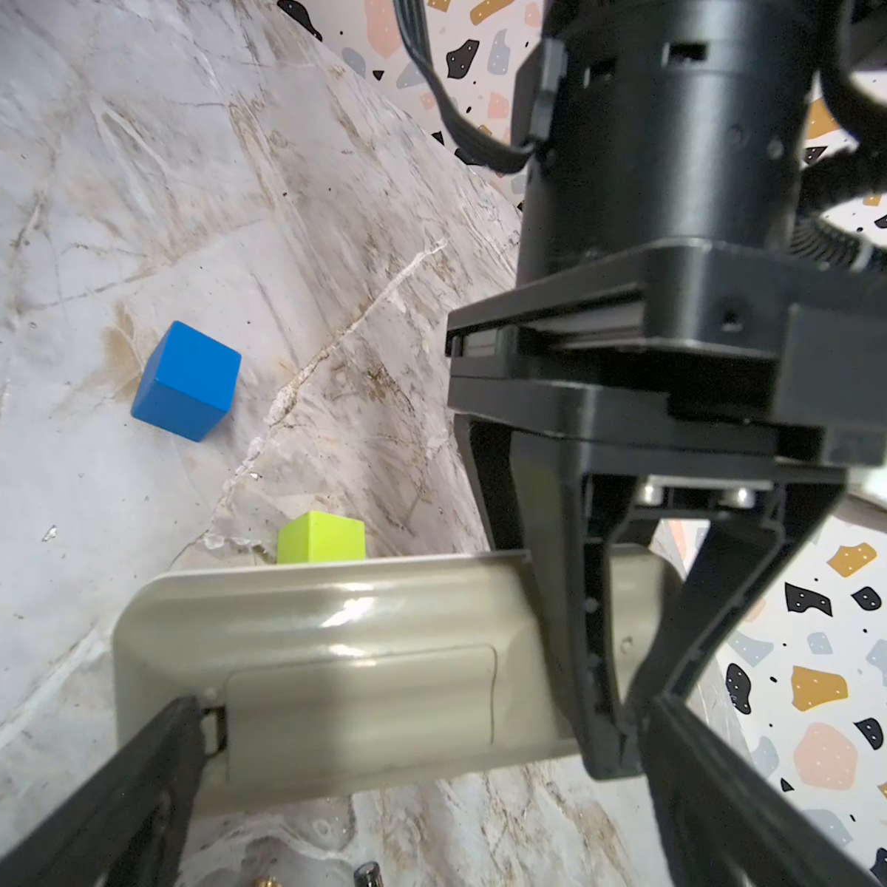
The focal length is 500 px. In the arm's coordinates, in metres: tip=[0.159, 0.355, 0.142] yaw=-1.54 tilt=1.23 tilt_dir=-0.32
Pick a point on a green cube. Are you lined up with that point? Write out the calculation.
Green cube: pixel (321, 537)
Where the gripper would land if it went straight down: (376, 731)
Gap right in the image ≈ 0.031 m (measured in the arm's xy plane; from this camera angle, the point appears left of the landing spot)
Gap up in the image ≈ 0.078 m
Image right, in the arm's axes = (cos(yaw), sin(yaw)) = (cos(-1.54), sin(-1.54)) = (0.031, -1.000)
Image up, in the arm's axes = (-sin(yaw), cos(yaw)) = (1.000, 0.031)
Move = gap right × image right + gap up × image up = 0.031 × (0.031, -1.000) + 0.078 × (1.000, 0.031) = (0.079, -0.029) m
New position = tip + move = (0.159, 0.355) + (0.079, -0.029) = (0.238, 0.326) m
Distance to move = √(0.079² + (-0.029)²) = 0.084 m
Lined up (within 0.02 m)? 0.084 ≥ 0.02, so no
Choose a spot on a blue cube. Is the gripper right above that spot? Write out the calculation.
Blue cube: pixel (183, 398)
Where the gripper would land if it went straight down: (376, 731)
Gap right in the image ≈ -0.036 m
Gap up in the image ≈ 0.112 m
Image right, in the arm's axes = (cos(yaw), sin(yaw)) = (cos(-1.54), sin(-1.54)) = (0.031, -1.000)
Image up, in the arm's axes = (-sin(yaw), cos(yaw)) = (1.000, 0.031)
Move = gap right × image right + gap up × image up = -0.036 × (0.031, -1.000) + 0.112 × (1.000, 0.031) = (0.111, 0.039) m
New position = tip + move = (0.159, 0.355) + (0.111, 0.039) = (0.270, 0.394) m
Distance to move = √(0.111² + 0.039²) = 0.118 m
Lined up (within 0.02 m)? 0.118 ≥ 0.02, so no
